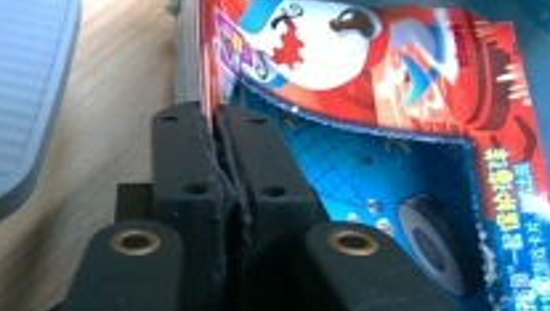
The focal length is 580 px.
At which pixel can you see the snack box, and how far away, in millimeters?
(386, 102), 136 millimeters

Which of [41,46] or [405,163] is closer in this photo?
[41,46]

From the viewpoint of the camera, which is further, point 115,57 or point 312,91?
point 115,57

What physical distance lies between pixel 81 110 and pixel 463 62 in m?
0.09

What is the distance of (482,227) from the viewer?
0.427 feet

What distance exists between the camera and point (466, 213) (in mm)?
134

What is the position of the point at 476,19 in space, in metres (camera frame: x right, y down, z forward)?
(0.048, -0.033, 0.153)

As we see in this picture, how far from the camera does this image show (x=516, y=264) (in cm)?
12.5

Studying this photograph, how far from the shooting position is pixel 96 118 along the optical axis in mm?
147

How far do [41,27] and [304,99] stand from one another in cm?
5.9

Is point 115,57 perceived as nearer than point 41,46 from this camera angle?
No

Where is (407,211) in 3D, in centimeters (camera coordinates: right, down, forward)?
(3.0, 1.3, 14.0)

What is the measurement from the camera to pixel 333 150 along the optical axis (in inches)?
5.62

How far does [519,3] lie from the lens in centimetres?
14.7

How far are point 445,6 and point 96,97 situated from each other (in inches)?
3.58

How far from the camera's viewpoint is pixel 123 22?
16.7 centimetres

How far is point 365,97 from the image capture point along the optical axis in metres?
0.14
